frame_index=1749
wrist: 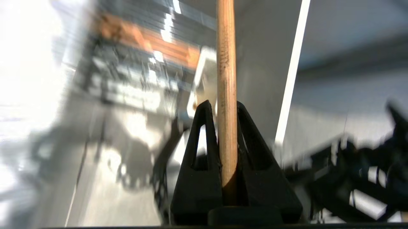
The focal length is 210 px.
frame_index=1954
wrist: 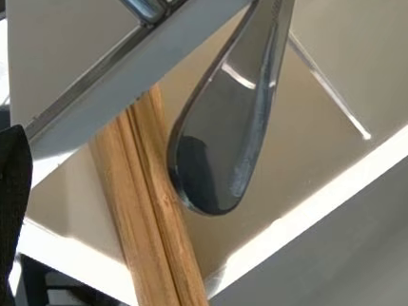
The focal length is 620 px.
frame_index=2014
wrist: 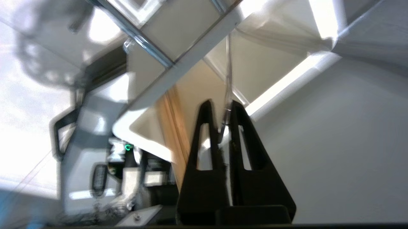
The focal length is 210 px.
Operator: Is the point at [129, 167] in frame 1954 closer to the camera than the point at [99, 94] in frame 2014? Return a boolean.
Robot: True
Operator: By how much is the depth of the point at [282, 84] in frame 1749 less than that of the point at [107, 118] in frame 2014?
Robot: 182 millimetres
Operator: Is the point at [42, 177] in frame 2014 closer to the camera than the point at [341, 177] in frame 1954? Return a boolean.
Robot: False
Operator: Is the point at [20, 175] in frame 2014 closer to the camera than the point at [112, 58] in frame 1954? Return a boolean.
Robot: False
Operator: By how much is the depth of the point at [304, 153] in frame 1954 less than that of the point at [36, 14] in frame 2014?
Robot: 382 millimetres
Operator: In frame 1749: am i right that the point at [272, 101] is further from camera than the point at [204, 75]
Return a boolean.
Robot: False
